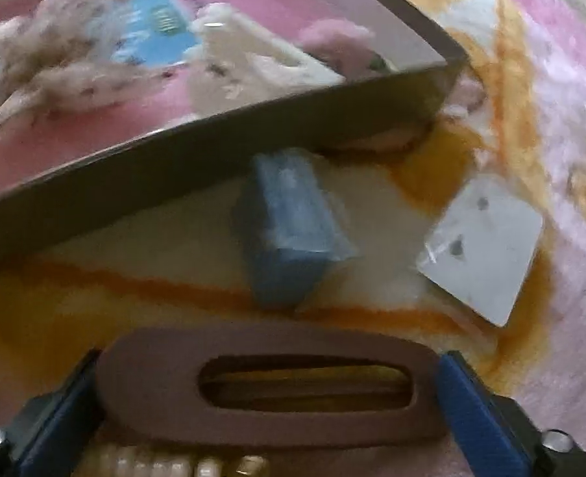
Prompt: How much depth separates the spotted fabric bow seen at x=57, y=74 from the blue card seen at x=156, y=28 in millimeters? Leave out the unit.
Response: 58

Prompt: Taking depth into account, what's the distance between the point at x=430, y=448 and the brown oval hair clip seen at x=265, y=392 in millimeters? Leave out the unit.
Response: 56

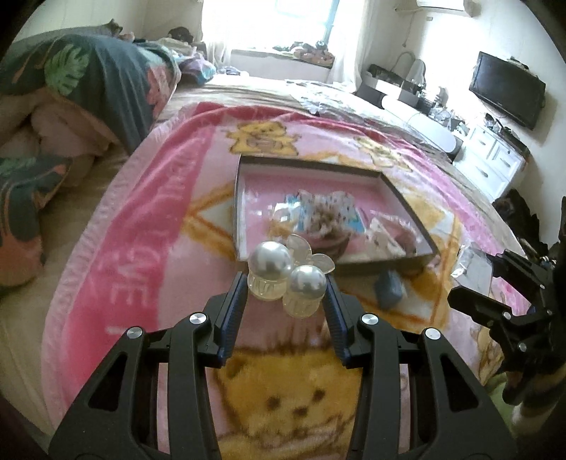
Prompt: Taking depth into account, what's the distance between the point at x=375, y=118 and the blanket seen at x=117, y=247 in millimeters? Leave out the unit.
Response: 1209

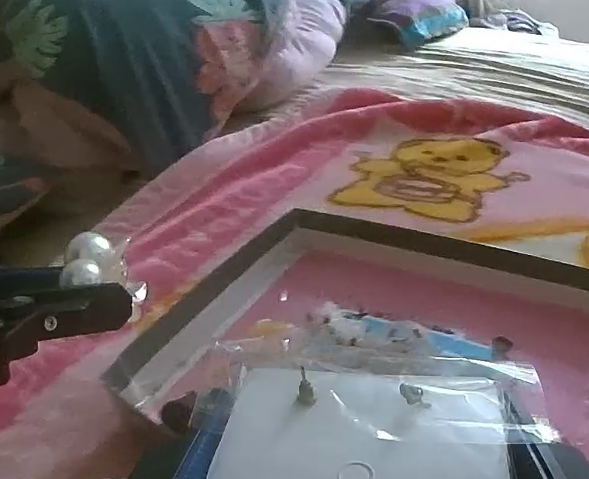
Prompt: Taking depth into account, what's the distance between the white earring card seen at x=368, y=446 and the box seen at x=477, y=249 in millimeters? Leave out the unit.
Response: 276

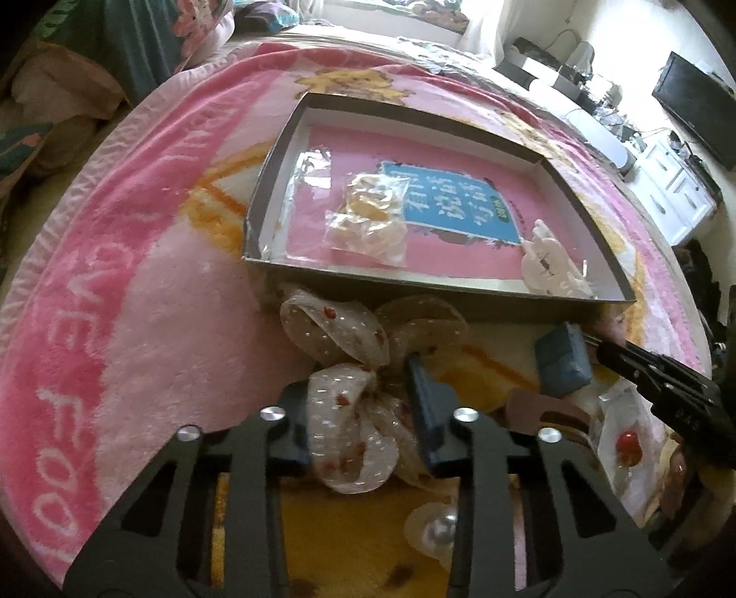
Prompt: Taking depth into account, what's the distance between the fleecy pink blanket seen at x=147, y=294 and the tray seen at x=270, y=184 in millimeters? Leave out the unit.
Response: 99

